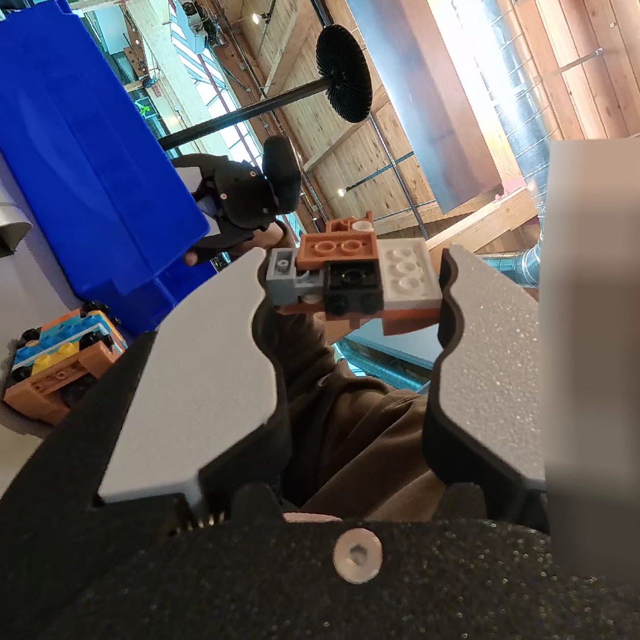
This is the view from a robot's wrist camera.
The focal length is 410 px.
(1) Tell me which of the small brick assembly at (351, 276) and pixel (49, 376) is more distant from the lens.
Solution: pixel (49, 376)
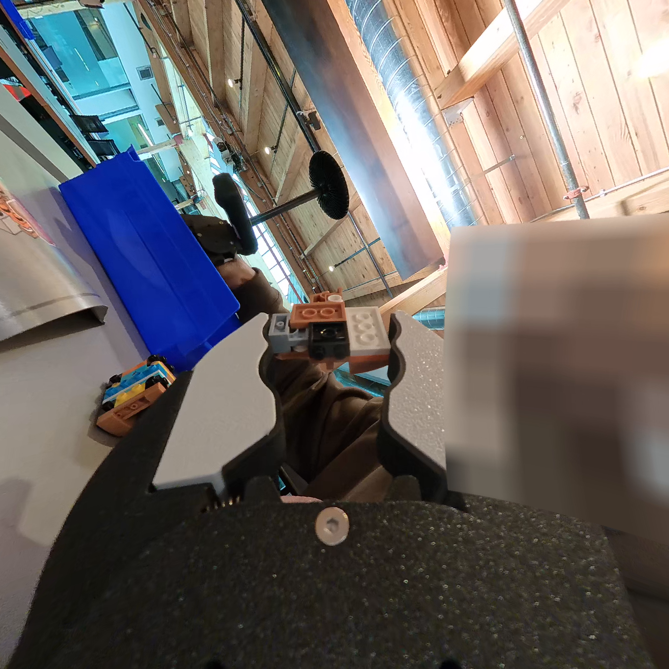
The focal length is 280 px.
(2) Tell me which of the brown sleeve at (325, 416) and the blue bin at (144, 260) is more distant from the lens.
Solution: brown sleeve
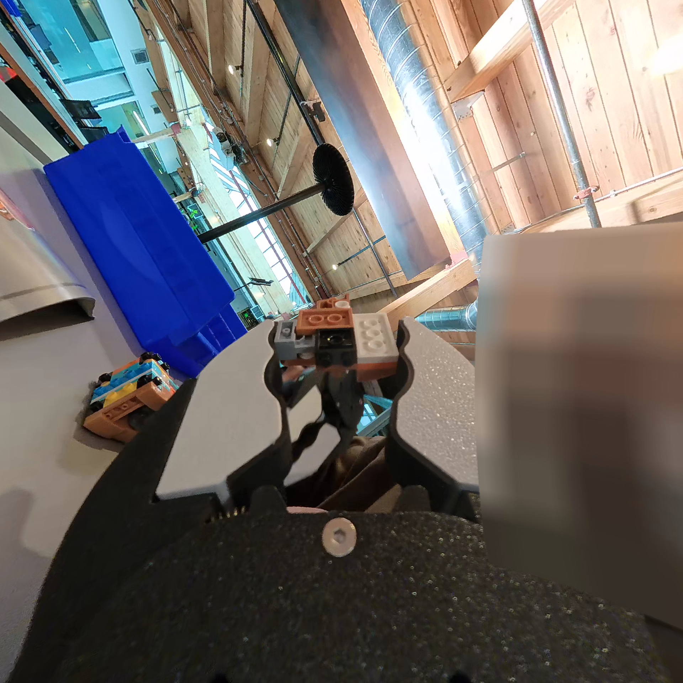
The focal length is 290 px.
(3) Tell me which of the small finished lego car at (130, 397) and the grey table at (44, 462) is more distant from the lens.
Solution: small finished lego car
